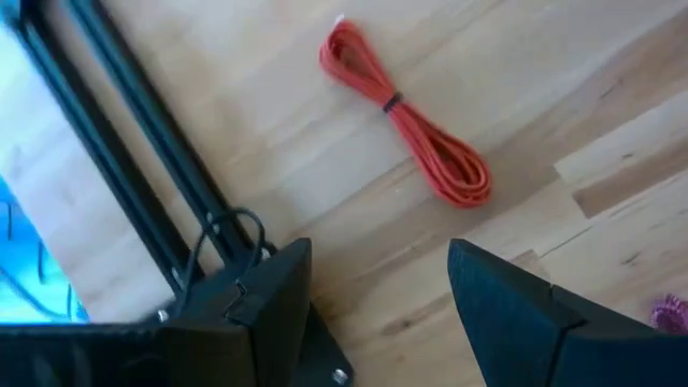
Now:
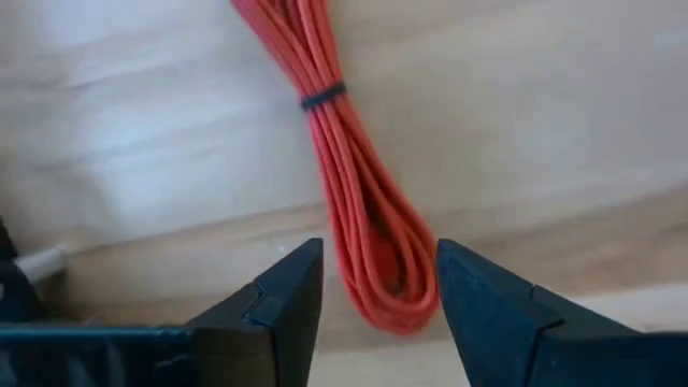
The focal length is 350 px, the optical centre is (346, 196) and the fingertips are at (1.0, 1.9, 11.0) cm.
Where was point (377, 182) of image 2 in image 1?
[437, 131]
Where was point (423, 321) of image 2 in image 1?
[486, 192]
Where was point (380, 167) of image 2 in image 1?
[436, 126]
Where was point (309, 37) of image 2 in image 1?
[375, 74]
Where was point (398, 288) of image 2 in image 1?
[465, 180]
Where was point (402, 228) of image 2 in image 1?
[458, 152]
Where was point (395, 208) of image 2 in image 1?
[451, 140]
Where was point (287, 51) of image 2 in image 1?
[366, 87]
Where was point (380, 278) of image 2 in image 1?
[454, 178]
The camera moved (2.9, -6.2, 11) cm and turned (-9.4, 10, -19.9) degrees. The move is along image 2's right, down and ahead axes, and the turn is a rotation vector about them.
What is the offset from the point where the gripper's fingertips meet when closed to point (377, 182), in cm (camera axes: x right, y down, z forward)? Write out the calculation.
Same point in image 1: (437, 131)
Lens distortion: small
With the camera's turn undone = (437, 131) rotated by (9.4, -10, 19.9) degrees = (404, 99)
Disparity in y = 99 - 182 = -83 px
Pixels from centre = 99 - 196 = -97 px
Depth = (focal length × move down - pixels from centre × move ahead) / disparity = (350 × (-6.2) - (-97) × 11) / (-83) = (-2170 - (-1067)) / (-83) = -1103 / (-83) = 13.3 cm
Right of the camera = (x - centre x) × depth / focal length = (377 - 346) × 13.3 / 350 = 1.2 cm
Down from the camera = (y - centre y) × depth / focal length = (182 - 196) × 13.3 / 350 = -0.5 cm
From the fingertips = (right, down, depth) - fingertips = (1.2, -0.5, 13.3) - (1.0, 1.9, 11.0) = (0.2, -2.4, 2.3) cm
Between the fingers? no
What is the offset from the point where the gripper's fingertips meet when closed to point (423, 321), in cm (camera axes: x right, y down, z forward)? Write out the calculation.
Same point in image 1: (486, 192)
Lens distortion: small
With the camera's turn undone = (486, 192) rotated by (9.4, -10, 19.9) degrees = (424, 172)
Disparity in y = 172 - 321 = -149 px
Pixels from centre = 172 - 196 = -24 px
Depth = (focal length × move down - pixels from centre × move ahead) / disparity = (350 × (-6.2) - (-24) × 11) / (-149) = (-2170 - (-264)) / (-149) = -1906 / (-149) = 12.8 cm
Right of the camera = (x - centre x) × depth / focal length = (423 - 346) × 12.8 / 350 = 2.8 cm
Down from the camera = (y - centre y) × depth / focal length = (321 - 196) × 12.8 / 350 = 4.6 cm
From the fingertips = (right, down, depth) - fingertips = (2.8, 4.6, 12.8) - (1.0, 1.9, 11.0) = (1.8, 2.7, 1.8) cm
Between the fingers? no
